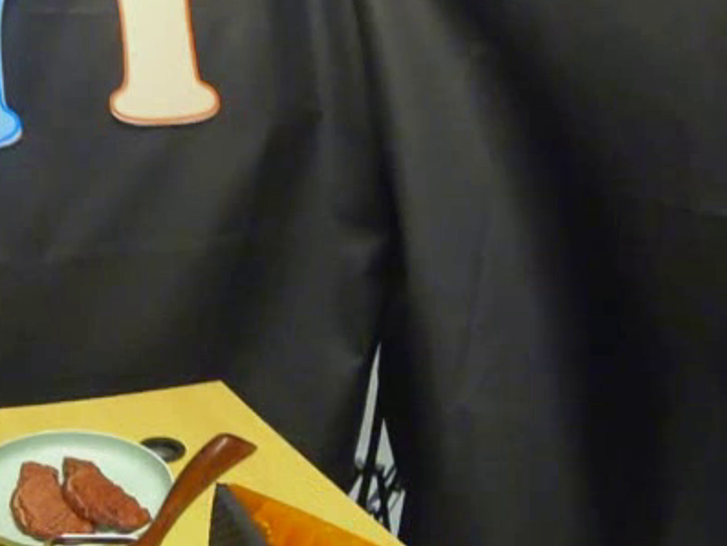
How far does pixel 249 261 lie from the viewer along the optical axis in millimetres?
854

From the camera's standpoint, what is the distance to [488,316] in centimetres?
84.3

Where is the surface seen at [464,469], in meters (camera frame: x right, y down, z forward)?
(0.180, 0.318, 0.846)

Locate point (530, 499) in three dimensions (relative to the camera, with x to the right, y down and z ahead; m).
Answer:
(0.289, 0.357, 0.805)

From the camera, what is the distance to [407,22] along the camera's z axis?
0.892 m

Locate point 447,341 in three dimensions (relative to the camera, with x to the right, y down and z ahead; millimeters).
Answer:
(130, 110, 867)

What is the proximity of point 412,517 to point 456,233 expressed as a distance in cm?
50.8

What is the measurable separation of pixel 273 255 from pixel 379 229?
0.180 m

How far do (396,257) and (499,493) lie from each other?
0.438 m

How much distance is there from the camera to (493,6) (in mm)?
797

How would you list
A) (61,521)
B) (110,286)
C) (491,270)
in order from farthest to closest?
(491,270), (110,286), (61,521)

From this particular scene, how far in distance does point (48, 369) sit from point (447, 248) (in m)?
0.597

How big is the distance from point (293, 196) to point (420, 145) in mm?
216

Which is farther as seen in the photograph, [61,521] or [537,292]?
[537,292]

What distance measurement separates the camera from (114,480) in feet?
1.588

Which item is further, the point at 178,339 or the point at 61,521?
the point at 178,339

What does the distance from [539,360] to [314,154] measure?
477 millimetres

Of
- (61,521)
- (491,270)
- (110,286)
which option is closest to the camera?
(61,521)

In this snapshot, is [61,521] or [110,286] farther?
[110,286]

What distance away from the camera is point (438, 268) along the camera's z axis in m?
0.876

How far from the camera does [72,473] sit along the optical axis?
462 millimetres

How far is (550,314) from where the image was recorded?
2.652 feet

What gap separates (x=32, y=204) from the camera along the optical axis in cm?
64.6
